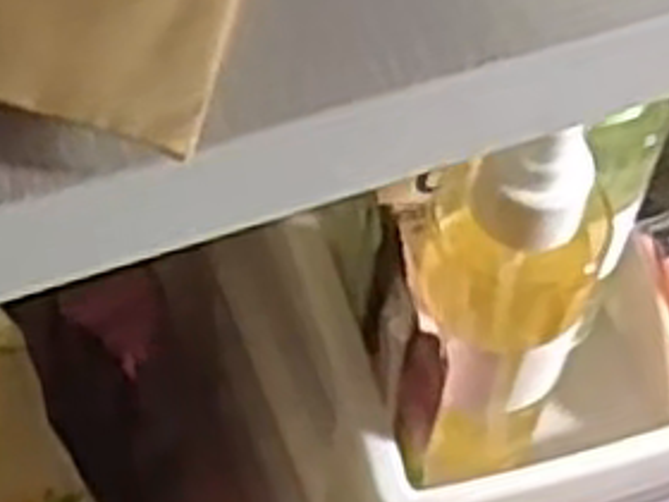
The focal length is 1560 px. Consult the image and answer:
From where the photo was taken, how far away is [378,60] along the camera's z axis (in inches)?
6.85

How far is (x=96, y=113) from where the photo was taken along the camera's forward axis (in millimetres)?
161

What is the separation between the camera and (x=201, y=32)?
0.559ft

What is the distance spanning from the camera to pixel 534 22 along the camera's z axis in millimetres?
178

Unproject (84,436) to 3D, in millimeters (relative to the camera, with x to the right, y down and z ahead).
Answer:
(-88, 65, 546)

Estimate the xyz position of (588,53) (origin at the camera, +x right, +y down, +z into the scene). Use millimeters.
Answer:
(29, -22, 179)

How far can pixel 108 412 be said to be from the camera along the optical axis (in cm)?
55.0

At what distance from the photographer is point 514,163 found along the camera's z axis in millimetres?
360

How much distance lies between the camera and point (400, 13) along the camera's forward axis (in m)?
0.178

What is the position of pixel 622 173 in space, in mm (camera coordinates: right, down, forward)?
(77, -21, 418)

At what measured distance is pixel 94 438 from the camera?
0.551 metres

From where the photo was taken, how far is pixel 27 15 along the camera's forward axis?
166 millimetres
